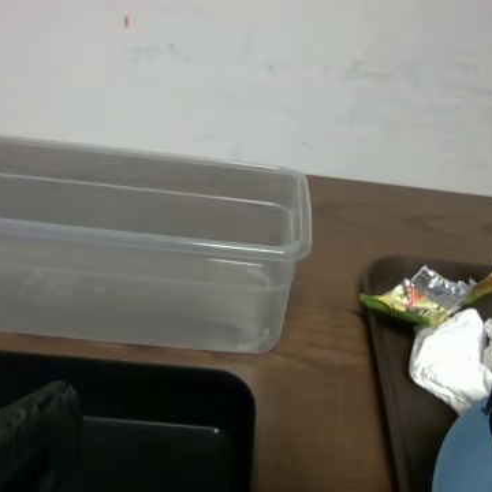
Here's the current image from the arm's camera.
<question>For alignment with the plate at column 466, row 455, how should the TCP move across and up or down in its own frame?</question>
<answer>It's 100 millimetres right and 133 millimetres down.</answer>
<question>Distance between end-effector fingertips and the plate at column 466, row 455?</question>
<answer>I'd put it at 191 millimetres.</answer>
